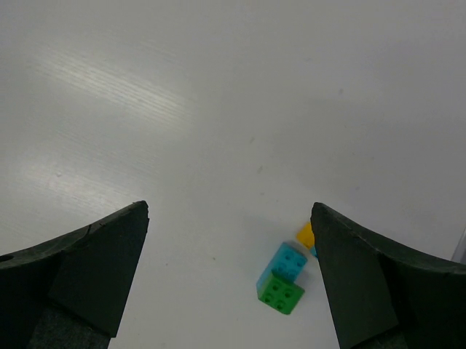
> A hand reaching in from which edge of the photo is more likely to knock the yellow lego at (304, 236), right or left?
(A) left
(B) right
B
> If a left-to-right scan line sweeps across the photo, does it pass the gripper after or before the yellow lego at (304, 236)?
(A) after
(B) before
B
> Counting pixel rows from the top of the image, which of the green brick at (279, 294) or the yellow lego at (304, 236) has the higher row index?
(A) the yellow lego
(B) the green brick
B
